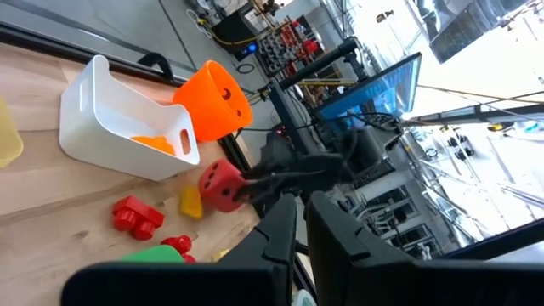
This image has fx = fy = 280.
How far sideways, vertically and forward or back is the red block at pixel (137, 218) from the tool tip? Left: 20.2 cm, down: 15.7 cm and forward: 23.2 cm.
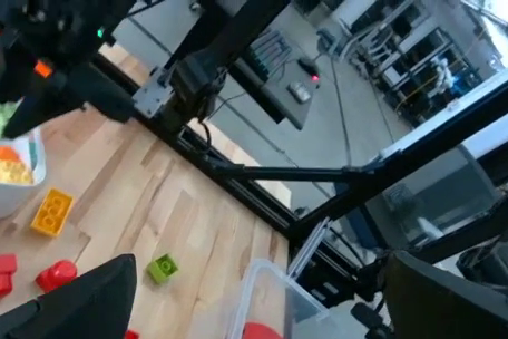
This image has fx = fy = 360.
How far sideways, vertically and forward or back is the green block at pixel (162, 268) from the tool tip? Left: 10.1 cm, down: 20.1 cm and forward: 34.7 cm.
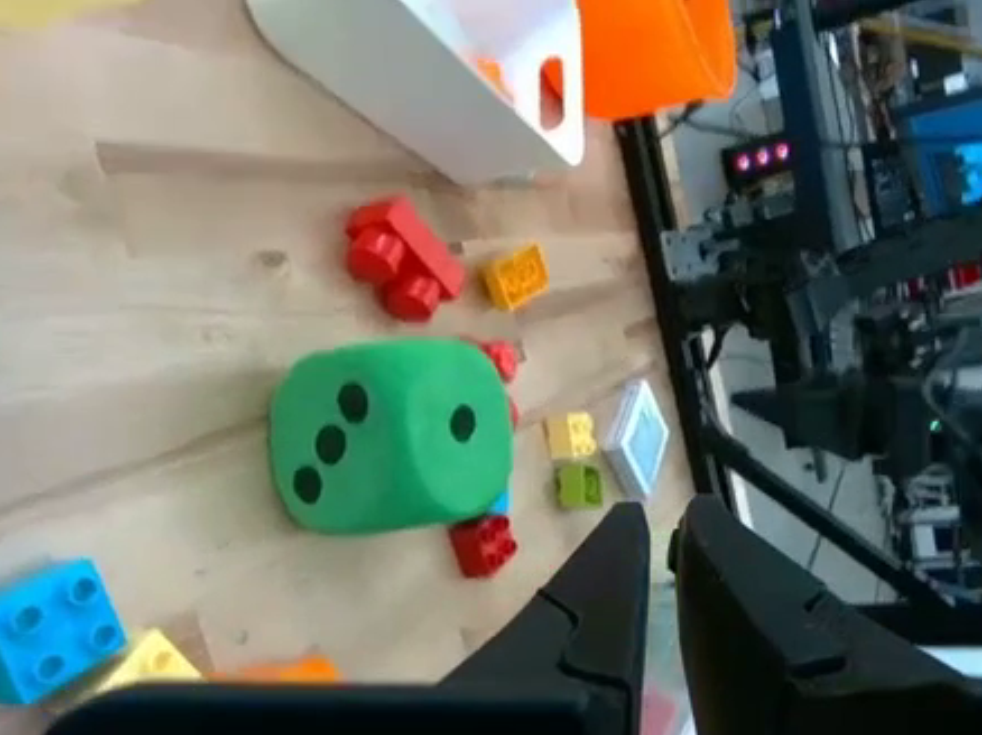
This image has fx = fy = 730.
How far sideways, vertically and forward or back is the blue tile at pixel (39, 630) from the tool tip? Left: 17.4 cm, down: 8.1 cm and forward: 7.9 cm.
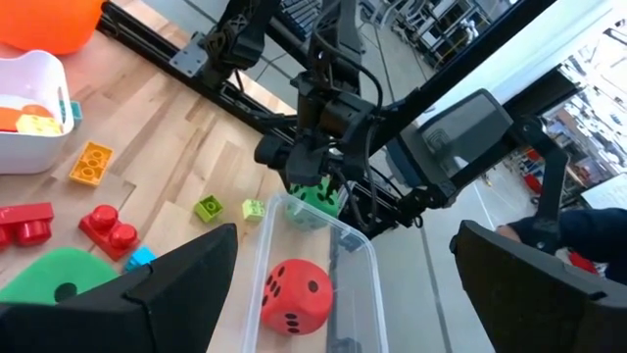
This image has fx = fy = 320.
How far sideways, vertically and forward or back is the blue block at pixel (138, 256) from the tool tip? Left: 22.0 cm, down: 15.6 cm and forward: 22.0 cm.
